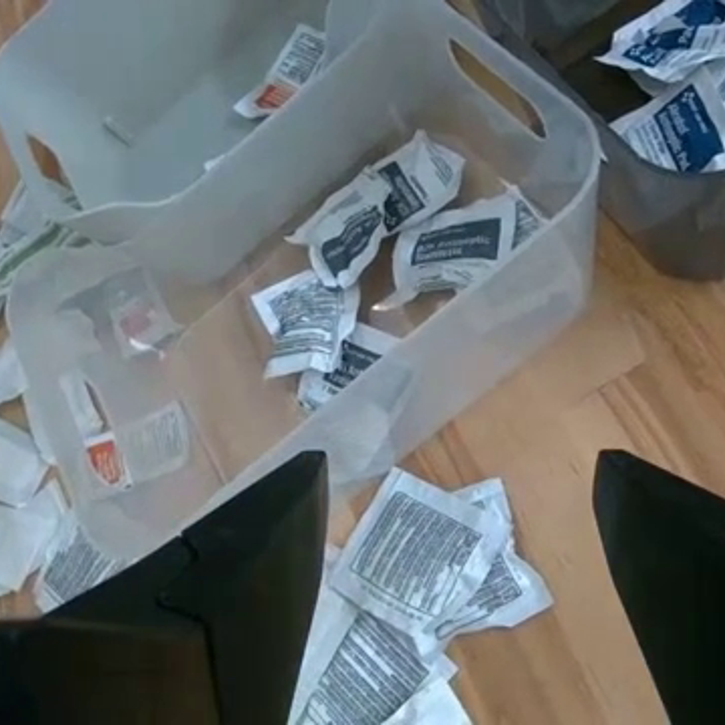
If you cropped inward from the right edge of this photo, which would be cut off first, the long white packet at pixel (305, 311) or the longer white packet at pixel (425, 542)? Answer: the longer white packet
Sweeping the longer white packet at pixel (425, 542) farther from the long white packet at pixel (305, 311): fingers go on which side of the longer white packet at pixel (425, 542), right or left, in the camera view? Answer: left
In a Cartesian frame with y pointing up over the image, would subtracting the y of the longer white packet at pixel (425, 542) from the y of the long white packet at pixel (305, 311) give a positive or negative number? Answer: positive
